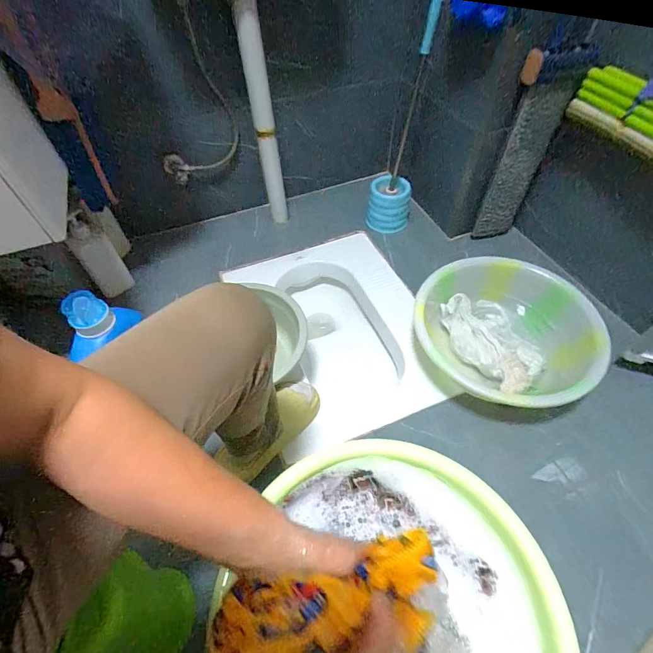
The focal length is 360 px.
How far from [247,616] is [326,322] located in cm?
85.6

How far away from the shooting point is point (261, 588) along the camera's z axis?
0.929 feet

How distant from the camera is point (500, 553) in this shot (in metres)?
0.475

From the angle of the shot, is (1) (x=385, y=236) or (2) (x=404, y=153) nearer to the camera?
(2) (x=404, y=153)

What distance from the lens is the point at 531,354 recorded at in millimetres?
777

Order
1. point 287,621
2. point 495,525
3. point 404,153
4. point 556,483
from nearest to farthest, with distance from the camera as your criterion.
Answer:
point 287,621, point 495,525, point 556,483, point 404,153

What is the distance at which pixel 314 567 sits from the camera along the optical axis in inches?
11.64

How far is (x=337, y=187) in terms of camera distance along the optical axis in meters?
1.208

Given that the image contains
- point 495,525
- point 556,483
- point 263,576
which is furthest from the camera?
point 556,483

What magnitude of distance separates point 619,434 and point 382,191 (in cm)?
77.7

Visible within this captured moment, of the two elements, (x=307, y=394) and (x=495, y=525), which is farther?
(x=307, y=394)

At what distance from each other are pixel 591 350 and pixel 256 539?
0.681 metres

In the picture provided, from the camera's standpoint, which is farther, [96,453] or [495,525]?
[495,525]

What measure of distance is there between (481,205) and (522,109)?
0.258 m

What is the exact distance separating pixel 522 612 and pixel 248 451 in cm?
42.1

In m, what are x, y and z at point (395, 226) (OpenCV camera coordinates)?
(0.204, -0.295, 1.065)

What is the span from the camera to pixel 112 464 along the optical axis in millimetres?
265

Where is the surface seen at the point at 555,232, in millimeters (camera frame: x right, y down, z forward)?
(644, -265, 1015)

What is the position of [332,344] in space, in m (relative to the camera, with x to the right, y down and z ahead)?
(0.018, 0.053, 1.064)

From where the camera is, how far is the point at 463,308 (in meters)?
0.850

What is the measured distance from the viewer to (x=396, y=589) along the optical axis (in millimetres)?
284

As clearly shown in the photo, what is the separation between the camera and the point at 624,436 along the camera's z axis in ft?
2.292

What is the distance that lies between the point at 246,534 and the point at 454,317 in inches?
26.89
